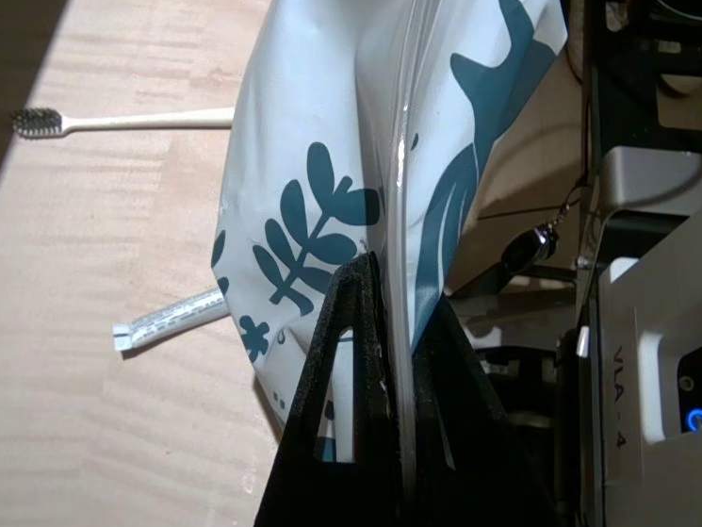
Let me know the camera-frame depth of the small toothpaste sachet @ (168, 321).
26.3 centimetres

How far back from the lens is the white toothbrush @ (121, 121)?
30.8 centimetres

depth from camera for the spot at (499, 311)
82.8 centimetres

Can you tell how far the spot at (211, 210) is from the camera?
29.7 centimetres

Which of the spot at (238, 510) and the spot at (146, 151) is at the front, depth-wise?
the spot at (238, 510)

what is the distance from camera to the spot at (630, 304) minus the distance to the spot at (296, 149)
22.3 centimetres

